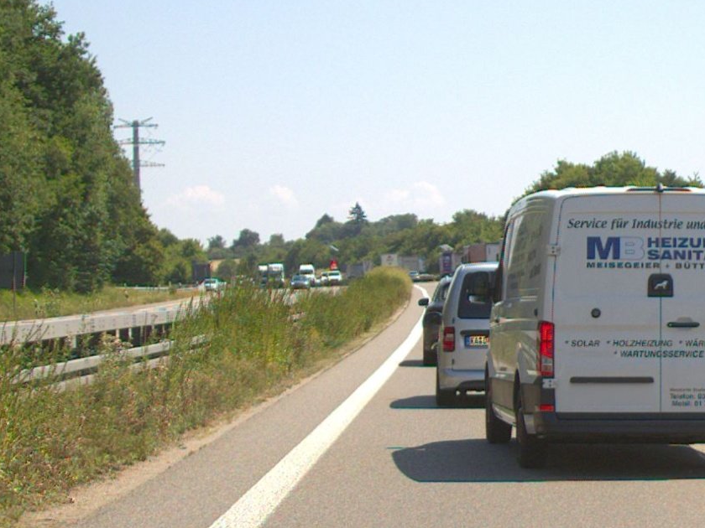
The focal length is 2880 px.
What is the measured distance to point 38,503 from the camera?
1877 centimetres

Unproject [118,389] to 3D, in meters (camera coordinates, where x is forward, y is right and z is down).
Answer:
(26.29, -2.13, 1.13)

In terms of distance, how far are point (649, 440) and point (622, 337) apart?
0.80 metres

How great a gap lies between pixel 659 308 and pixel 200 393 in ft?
34.5

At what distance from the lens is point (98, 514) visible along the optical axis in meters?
19.8

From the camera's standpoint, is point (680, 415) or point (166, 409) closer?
point (680, 415)

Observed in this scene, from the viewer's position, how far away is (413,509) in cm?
1930

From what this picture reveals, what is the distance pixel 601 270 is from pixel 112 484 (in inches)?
161

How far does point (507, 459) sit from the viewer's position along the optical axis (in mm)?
25055

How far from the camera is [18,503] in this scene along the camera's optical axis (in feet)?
61.4

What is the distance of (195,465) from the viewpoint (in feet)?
81.1

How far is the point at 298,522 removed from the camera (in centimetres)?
1855

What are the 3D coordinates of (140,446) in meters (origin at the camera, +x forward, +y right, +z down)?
(24.22, -1.78, 1.53)

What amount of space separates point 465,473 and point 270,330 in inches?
772

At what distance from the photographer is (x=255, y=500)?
20.1 metres

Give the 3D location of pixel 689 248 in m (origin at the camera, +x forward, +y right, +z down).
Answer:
(21.45, 2.52, -0.11)

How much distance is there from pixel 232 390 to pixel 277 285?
12239 millimetres

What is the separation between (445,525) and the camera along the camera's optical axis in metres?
18.4

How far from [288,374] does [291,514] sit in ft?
68.6
